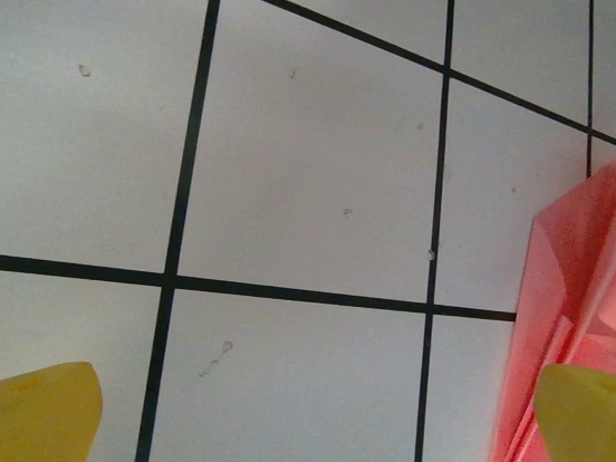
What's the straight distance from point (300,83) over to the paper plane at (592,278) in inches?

6.9 in

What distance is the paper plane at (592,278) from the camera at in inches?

8.6 in

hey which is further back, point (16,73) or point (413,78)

point (413,78)

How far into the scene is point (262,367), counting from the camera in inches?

5.6 in

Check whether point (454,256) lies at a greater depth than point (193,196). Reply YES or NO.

YES

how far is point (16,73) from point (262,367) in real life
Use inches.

4.3 in

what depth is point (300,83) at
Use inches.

6.1 in

